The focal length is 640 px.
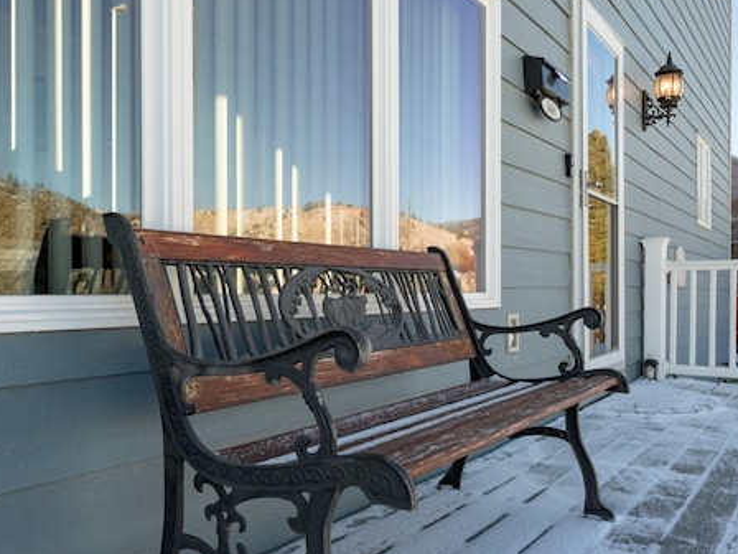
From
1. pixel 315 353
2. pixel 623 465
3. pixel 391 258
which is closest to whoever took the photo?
pixel 315 353

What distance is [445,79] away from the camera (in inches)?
107

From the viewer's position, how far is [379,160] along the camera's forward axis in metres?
2.23

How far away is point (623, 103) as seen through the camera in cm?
444

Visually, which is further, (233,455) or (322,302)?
(322,302)

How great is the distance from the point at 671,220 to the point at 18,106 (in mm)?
5636

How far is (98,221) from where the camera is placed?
1.40 metres

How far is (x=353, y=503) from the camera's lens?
6.55 feet

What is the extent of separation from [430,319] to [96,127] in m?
1.14

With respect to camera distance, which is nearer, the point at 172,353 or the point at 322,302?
the point at 172,353

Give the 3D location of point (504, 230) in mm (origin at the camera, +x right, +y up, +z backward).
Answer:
(624, 214, -2936)

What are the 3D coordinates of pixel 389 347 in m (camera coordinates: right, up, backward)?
(0.06, -0.20, -1.79)

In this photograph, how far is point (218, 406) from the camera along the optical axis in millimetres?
1263

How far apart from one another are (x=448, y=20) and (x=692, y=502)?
2047mm

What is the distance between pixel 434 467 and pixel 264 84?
4.02 ft

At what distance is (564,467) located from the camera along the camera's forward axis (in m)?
2.41

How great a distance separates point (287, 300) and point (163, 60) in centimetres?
62

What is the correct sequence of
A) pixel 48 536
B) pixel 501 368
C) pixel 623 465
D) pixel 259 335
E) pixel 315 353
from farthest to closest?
pixel 501 368 > pixel 623 465 > pixel 259 335 > pixel 48 536 > pixel 315 353

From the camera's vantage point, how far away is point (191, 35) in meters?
1.58

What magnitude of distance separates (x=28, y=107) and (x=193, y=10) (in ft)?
1.69

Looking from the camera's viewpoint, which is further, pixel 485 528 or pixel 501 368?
pixel 501 368

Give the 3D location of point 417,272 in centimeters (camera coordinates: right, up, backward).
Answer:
(16, 1, -213)

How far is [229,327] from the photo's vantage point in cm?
146
